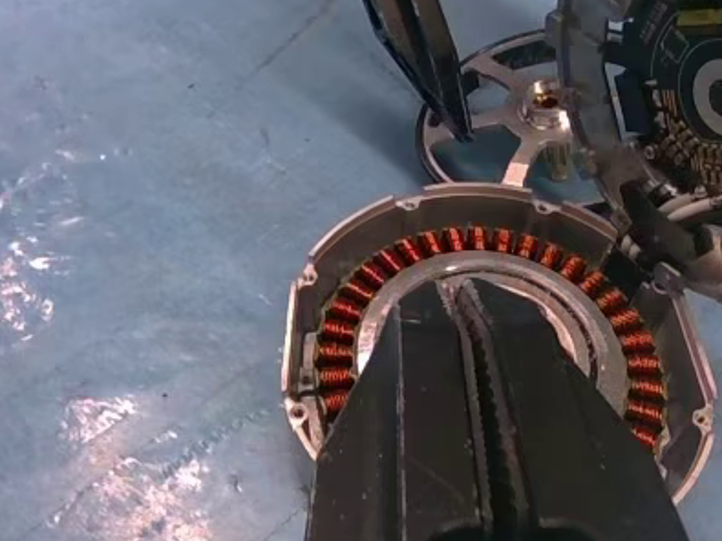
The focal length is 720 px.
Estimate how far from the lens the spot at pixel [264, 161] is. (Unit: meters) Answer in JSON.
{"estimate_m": 0.229}
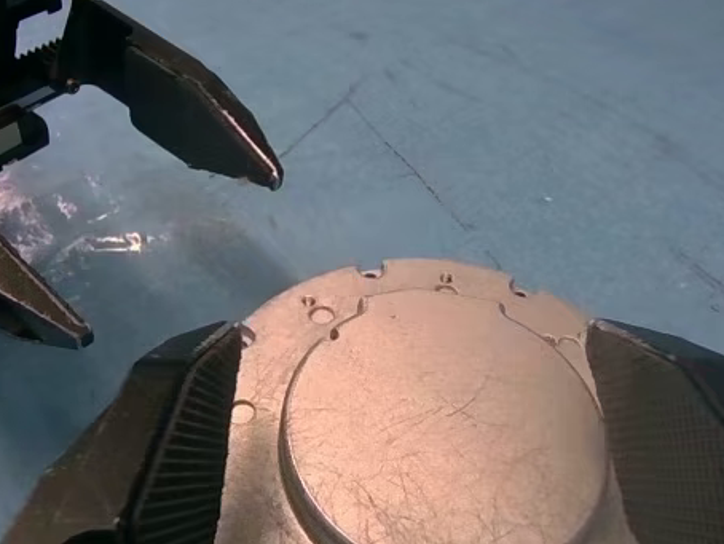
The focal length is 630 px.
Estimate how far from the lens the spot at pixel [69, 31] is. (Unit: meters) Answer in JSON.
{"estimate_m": 0.162}
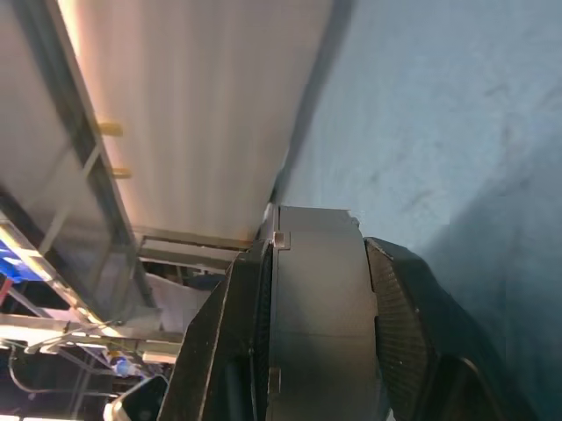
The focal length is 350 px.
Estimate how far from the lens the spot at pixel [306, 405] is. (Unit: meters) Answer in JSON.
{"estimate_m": 0.077}
